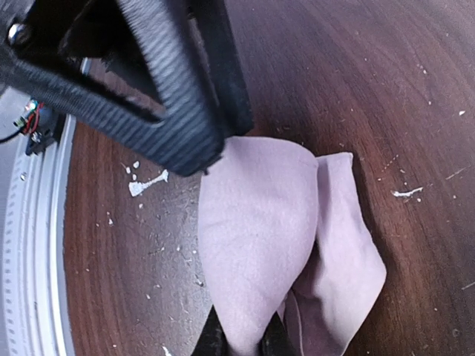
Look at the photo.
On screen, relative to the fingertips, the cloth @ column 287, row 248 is higher.
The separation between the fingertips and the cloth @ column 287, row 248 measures 1.3 inches.
